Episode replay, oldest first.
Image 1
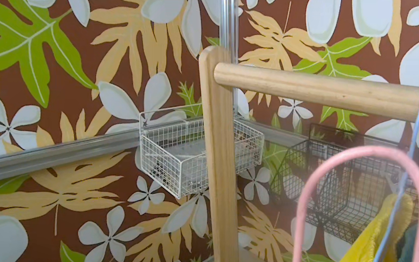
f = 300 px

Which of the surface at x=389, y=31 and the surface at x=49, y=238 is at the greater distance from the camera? The surface at x=49, y=238.
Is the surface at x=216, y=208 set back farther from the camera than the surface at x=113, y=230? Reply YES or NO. NO.
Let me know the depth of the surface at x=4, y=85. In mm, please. 553 millimeters.
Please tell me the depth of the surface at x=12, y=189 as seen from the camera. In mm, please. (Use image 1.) 585 millimeters.
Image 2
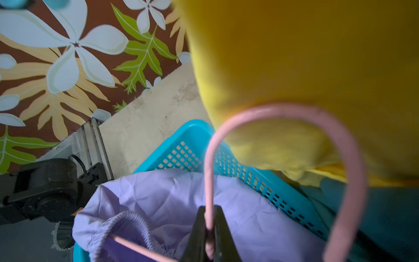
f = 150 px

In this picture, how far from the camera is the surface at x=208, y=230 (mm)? 76 millimeters.
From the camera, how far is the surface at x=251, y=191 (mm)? 232 millimeters.
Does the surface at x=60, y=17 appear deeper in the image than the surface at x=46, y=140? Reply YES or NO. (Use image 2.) NO.
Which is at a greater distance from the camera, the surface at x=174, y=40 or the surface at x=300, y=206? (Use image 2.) The surface at x=174, y=40.
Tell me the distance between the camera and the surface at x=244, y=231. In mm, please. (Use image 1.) 948 millimeters.
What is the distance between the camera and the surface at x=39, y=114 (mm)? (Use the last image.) 432 millimeters.
